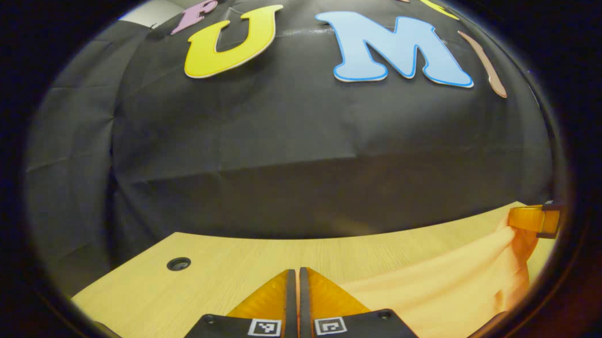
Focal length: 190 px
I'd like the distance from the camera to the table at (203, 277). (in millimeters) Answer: 238 mm
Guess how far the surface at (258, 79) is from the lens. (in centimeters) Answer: 35.9 cm
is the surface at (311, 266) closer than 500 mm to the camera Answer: yes
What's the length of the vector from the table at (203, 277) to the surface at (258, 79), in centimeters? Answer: 47.0 cm
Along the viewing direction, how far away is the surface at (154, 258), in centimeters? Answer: 27.0 cm
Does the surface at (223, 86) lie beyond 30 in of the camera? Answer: no
